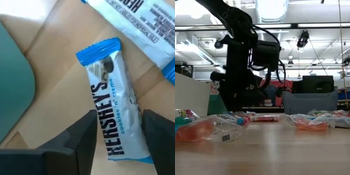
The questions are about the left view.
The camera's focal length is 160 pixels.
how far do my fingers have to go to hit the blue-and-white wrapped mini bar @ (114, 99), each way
0.4 cm left, 1.2 cm up and 0.2 cm forward to get there.
